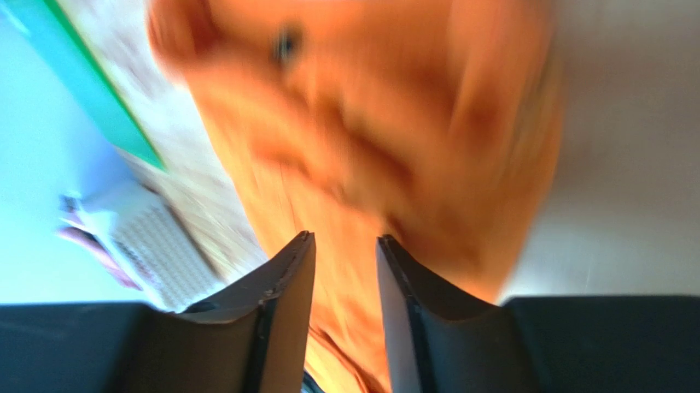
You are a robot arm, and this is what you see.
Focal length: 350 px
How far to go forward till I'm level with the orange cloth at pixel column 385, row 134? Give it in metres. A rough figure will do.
0.01 m from the fingertips.

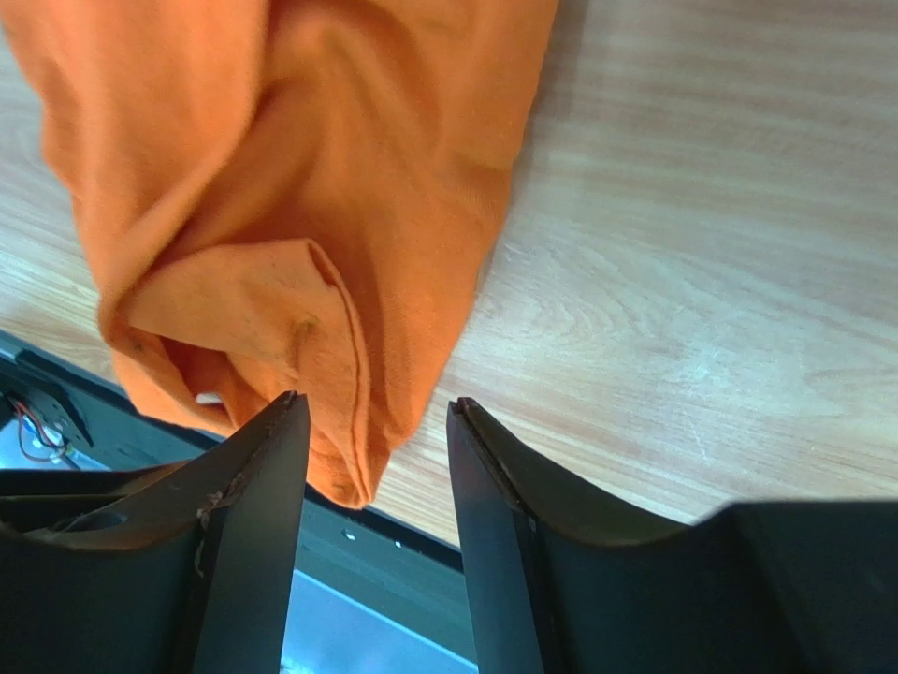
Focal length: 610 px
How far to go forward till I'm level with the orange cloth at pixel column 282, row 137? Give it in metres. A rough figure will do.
0.06 m from the fingertips.

